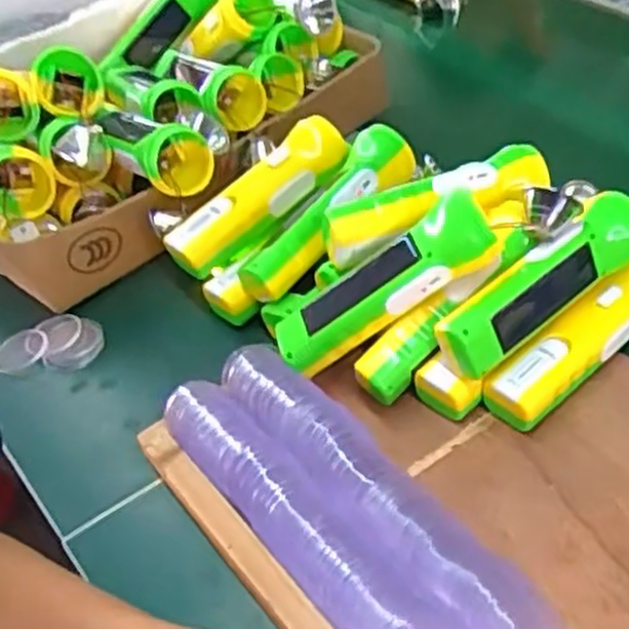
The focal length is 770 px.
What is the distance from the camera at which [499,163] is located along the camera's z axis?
55.6cm

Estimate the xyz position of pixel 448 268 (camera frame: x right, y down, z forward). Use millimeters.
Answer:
(86, -28, 492)

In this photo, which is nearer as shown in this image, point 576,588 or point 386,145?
point 576,588

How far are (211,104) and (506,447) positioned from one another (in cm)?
40.2

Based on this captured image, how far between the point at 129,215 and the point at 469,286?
294mm

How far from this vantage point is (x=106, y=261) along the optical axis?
0.664m

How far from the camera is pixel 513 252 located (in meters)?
0.511

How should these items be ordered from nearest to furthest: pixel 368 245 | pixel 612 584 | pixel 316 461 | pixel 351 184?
pixel 612 584 → pixel 316 461 → pixel 368 245 → pixel 351 184

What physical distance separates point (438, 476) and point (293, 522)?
0.357 ft

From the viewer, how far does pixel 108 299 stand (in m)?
0.658

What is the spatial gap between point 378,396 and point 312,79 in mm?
364

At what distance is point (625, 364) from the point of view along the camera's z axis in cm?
50.9

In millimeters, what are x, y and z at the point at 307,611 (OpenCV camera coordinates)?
(-5, 162, 406)

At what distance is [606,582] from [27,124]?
559 mm

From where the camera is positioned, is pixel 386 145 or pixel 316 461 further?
pixel 386 145

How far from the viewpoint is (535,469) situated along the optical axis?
1.538 feet

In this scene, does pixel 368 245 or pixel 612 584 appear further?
pixel 368 245

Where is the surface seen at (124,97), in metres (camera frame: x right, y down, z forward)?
(-0.167, -0.191, 0.766)

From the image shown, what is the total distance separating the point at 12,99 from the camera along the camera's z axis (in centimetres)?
70.5

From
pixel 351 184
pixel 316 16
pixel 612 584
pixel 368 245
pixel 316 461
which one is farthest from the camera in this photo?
pixel 316 16

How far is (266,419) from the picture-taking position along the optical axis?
50.6 cm

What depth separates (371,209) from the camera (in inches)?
20.67

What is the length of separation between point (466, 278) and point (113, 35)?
559 millimetres
